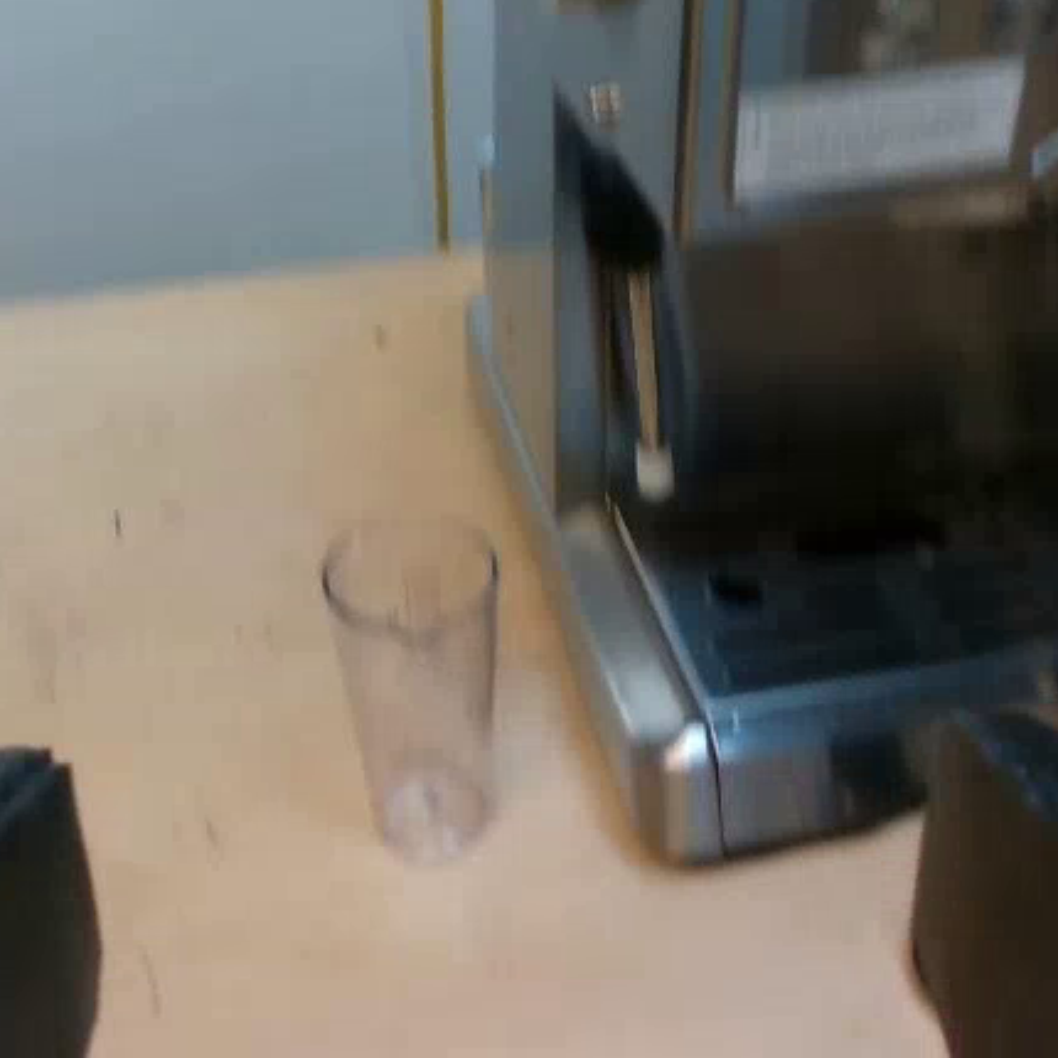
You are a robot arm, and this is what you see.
Prompt: Move the label, not the camera: which way, horizontally, gets it centred in the image?
Response: left

Prompt: Benchmarked against the espresso machine @ (855, 367), is the label farther or closer from the viewer's standpoint?
Response: closer

Prompt: If you start at the espresso machine @ (855, 367) and move toward the label in the picture, do you go down or up?
Response: up

